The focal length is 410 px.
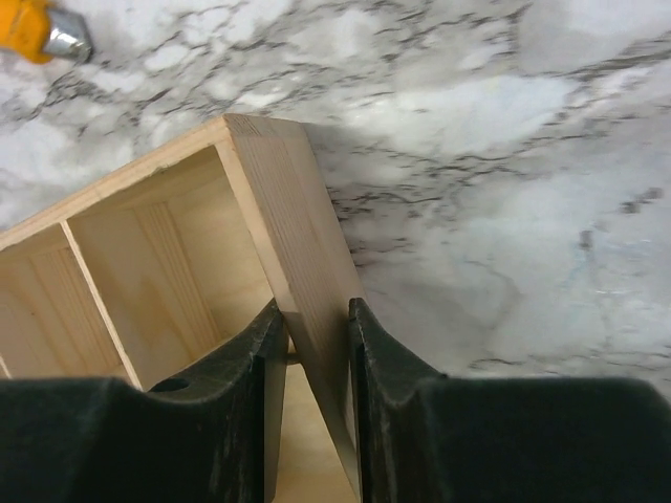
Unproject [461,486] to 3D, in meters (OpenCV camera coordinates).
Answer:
(0.009, 0.017, 0.030)

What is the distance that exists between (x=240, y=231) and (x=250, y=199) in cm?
6.8

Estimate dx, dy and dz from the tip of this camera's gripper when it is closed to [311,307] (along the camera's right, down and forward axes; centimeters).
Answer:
(-0.2, -0.3, -2.3)

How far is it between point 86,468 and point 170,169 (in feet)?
0.345

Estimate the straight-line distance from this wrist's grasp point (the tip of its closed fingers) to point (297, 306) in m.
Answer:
0.030

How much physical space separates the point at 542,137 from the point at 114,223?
0.516 feet

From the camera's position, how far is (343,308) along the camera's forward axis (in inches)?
5.77

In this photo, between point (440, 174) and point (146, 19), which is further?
point (146, 19)

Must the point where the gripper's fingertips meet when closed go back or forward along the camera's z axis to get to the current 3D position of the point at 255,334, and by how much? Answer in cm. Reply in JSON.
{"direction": "back", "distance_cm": 4.3}

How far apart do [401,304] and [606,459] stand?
0.139m

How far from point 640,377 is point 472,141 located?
103 mm

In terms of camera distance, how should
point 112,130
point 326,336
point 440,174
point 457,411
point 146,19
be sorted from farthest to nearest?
1. point 112,130
2. point 146,19
3. point 440,174
4. point 326,336
5. point 457,411

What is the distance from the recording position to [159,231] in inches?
6.90

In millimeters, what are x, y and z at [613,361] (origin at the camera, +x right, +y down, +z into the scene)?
(98, 38, 145)

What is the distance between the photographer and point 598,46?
0.409 feet

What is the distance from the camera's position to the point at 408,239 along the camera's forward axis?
16.0cm

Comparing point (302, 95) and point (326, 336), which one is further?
point (302, 95)

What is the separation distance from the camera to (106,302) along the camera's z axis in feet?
0.481

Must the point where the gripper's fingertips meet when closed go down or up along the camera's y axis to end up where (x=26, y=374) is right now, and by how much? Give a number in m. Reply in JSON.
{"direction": "down", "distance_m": 0.034}

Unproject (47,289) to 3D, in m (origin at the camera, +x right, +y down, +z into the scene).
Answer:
(-0.140, 0.017, 0.195)

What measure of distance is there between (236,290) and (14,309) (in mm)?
99

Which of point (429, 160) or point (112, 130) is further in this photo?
point (112, 130)

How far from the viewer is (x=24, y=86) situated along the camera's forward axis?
209 millimetres

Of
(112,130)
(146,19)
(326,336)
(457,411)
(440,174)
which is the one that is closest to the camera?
(457,411)

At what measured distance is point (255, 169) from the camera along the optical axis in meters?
0.118

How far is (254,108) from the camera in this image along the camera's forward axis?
16.9cm

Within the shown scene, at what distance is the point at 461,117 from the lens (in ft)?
0.469
